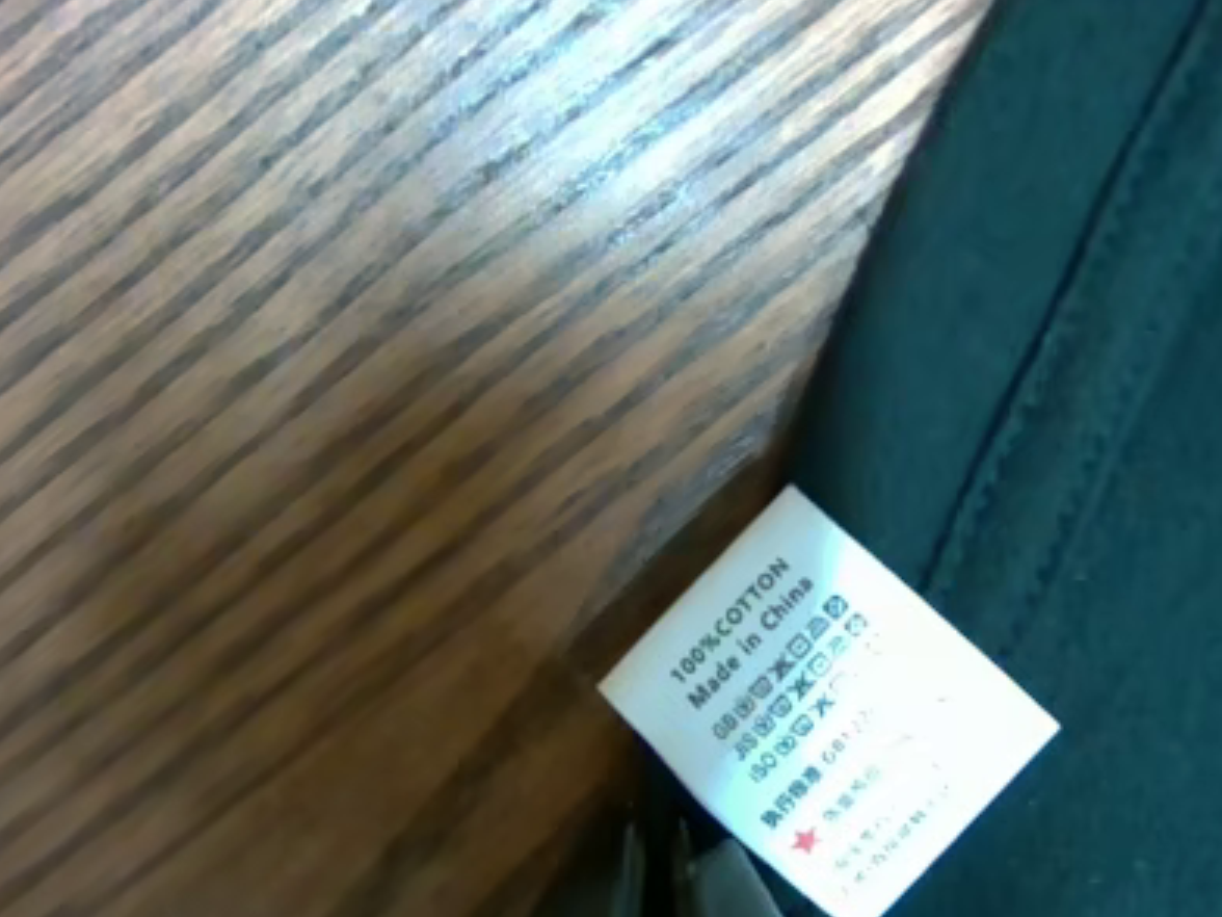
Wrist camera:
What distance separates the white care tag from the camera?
92 millimetres
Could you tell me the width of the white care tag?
34 millimetres
